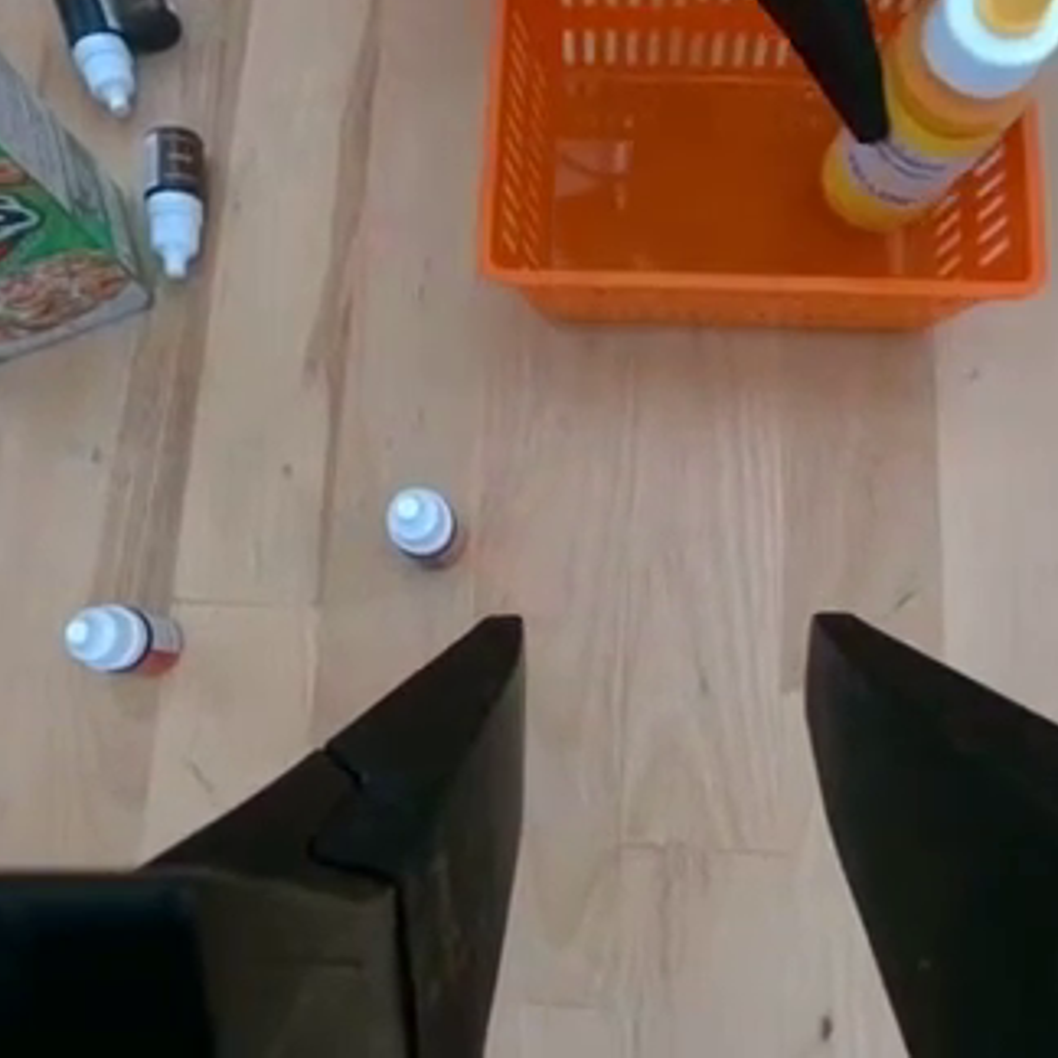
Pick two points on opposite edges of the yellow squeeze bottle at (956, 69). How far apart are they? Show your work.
Actual size: about 3.3 cm
Opposite edges: (903, 31), (1017, 113)
Size in pixels = sqrt((1017 - 903)^2 + (113 - 31)^2) = 140 px
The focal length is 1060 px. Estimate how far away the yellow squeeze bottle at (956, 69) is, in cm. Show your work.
Depth = focal length * actual size / size in pixels = 1060 * 3.3 / 140 = 25.0 cm
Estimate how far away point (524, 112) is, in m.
0.320
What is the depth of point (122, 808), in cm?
31.3
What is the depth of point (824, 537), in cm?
32.3
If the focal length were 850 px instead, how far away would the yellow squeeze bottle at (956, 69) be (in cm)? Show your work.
Depth = focal length * actual size / size in pixels = 850 * 3.3 / 140 = 20.0 cm
